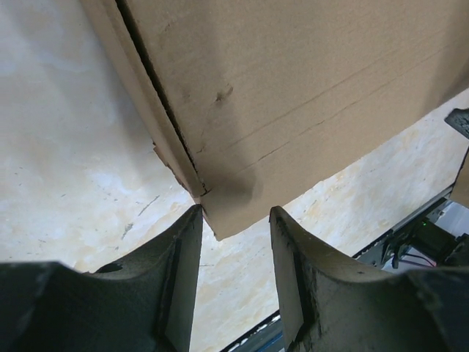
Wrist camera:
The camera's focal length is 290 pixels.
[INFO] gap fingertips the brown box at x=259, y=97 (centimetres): 6.1
